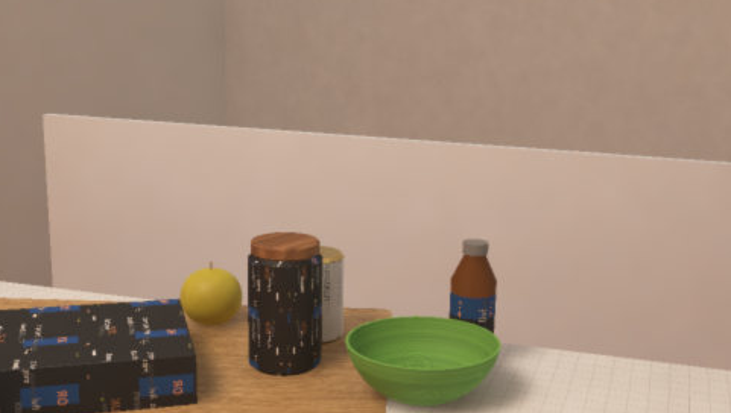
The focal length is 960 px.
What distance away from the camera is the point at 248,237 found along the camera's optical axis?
66.93 inches

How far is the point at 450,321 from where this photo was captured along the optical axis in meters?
1.109

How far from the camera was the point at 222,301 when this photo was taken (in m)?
1.224

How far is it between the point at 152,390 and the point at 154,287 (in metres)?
0.804

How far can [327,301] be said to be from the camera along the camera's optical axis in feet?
3.868

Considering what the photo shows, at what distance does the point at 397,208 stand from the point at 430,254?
0.094 m

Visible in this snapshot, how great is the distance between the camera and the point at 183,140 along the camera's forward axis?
5.589 ft

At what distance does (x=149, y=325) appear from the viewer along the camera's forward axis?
1.086 metres

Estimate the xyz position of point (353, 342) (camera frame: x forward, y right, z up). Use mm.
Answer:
(1059, -13, -150)

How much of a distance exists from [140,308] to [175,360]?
0.168 m

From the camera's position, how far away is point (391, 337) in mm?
1107

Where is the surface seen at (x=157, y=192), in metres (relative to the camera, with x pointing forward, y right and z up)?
(1.740, -0.370, 0.025)

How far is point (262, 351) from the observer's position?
1085mm

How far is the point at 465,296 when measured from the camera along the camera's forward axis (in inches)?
43.31

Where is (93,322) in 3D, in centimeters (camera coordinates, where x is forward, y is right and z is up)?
(109.3, -30.4, -13.0)
